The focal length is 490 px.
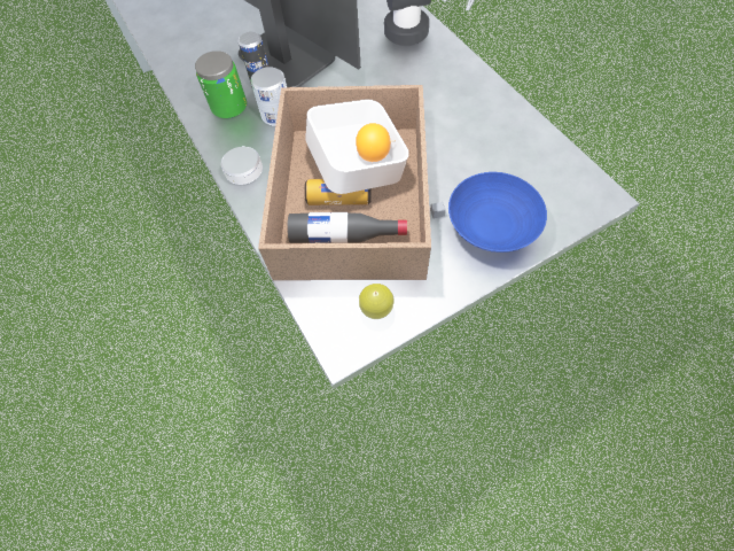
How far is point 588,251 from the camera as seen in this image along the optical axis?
168.5 cm

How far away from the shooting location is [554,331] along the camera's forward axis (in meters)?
1.554

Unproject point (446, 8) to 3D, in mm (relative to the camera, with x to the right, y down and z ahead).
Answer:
(384, -1284, 2351)

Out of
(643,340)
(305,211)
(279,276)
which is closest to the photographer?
(279,276)

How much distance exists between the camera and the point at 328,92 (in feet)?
3.400

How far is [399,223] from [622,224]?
3.784 feet

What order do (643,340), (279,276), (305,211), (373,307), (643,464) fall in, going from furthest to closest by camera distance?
(643,340) > (643,464) > (305,211) > (279,276) > (373,307)

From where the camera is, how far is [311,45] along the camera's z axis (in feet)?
4.164

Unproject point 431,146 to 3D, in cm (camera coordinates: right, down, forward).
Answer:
(14.6, -29.1, 110.2)

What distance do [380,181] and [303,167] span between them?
0.207 m

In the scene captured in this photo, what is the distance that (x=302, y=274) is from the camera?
933 millimetres

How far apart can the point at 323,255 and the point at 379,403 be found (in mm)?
742

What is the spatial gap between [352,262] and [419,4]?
2.373 feet

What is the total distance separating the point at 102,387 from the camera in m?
1.526

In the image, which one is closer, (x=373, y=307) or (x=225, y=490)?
(x=373, y=307)

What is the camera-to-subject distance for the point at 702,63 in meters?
2.102

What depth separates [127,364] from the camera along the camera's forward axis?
61.35 inches

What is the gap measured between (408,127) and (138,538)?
128.7 centimetres

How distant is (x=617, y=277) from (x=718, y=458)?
0.591 metres

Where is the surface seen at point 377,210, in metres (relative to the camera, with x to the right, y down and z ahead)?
(0.023, -0.135, 1.020)

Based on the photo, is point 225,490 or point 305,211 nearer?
point 305,211

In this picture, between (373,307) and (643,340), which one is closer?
(373,307)

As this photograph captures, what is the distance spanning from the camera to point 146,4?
1.399 m
